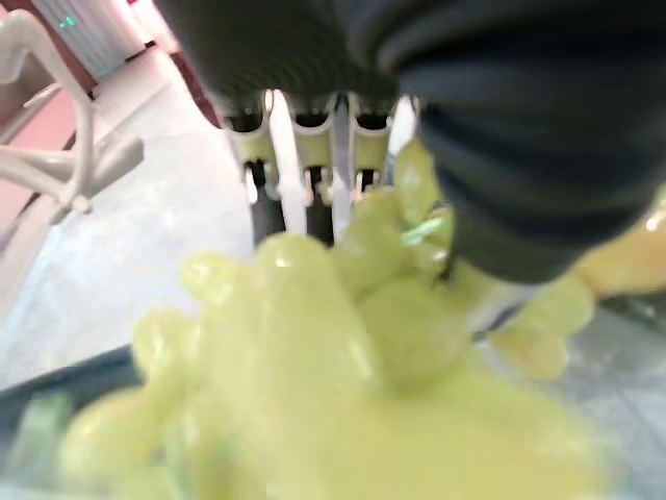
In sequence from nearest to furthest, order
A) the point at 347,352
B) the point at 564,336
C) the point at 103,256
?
the point at 347,352, the point at 564,336, the point at 103,256

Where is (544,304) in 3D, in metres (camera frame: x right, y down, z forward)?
(0.054, 0.010, 0.085)

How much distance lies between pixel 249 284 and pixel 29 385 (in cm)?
17.2

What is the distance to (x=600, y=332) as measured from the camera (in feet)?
0.373

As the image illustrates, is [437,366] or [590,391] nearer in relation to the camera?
[437,366]

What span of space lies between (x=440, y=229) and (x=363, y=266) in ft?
0.062

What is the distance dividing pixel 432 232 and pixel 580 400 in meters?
0.072

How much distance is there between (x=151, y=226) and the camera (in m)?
0.979

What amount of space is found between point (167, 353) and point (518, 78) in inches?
4.14

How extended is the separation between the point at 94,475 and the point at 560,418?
0.120 metres

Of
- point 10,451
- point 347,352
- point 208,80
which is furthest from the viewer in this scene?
point 10,451

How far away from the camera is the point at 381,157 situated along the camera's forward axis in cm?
13.1

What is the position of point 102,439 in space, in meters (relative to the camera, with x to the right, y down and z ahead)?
(-0.068, 0.049, 0.093)

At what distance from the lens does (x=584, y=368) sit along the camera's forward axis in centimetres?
10.6

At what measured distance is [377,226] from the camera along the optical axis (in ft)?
0.235

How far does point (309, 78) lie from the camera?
0.075 meters

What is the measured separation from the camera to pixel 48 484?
134mm

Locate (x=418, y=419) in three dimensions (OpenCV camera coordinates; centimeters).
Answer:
(1.2, 2.3, 4.9)

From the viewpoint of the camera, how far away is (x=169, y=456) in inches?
3.39

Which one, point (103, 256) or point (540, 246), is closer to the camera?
point (540, 246)

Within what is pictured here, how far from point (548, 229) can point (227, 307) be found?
0.244ft

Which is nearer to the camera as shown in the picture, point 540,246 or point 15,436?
point 540,246

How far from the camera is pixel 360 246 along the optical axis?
6.4 centimetres
